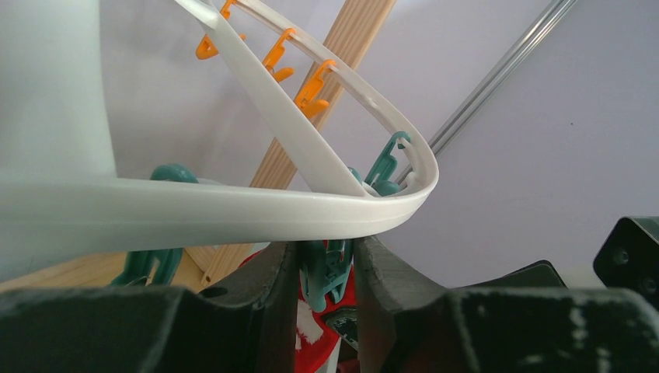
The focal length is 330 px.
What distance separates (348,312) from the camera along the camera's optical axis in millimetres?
164

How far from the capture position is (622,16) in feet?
1.997

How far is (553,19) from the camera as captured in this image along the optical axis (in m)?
0.682

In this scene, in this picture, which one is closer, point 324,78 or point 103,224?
point 103,224

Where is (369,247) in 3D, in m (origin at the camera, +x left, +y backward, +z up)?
(-0.012, -0.108, -0.019)

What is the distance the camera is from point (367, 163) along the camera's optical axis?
827 mm

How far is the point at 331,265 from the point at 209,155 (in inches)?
20.29

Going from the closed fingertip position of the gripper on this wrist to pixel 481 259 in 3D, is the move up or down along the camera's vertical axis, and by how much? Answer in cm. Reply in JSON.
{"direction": "down", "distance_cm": 14.0}

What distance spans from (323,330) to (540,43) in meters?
0.800

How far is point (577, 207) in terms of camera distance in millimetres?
620

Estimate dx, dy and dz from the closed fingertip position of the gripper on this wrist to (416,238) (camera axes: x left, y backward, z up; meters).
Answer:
(-0.221, -0.712, -0.112)

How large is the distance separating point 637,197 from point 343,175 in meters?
0.667

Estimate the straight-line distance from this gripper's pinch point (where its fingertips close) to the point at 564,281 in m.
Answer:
0.138

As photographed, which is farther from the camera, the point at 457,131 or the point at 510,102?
the point at 457,131

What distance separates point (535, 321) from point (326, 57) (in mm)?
305

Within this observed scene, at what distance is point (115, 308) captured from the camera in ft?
0.109

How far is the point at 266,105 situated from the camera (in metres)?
0.173

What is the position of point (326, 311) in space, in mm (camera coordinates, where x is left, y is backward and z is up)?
(2, -164, -61)

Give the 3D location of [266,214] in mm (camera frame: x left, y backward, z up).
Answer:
(19, -95, -7)

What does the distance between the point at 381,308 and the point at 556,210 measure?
2.364 ft

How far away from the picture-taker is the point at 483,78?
765 mm

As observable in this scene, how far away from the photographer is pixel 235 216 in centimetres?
9.0

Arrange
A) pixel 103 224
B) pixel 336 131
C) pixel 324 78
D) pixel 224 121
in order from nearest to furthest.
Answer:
1. pixel 103 224
2. pixel 324 78
3. pixel 224 121
4. pixel 336 131

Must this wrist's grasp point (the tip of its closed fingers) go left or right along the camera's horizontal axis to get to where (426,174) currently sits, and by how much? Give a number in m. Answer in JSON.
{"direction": "right", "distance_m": 0.051}

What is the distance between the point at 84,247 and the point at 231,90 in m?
0.497

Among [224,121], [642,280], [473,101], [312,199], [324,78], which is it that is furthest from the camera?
[473,101]

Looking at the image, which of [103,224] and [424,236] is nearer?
[103,224]
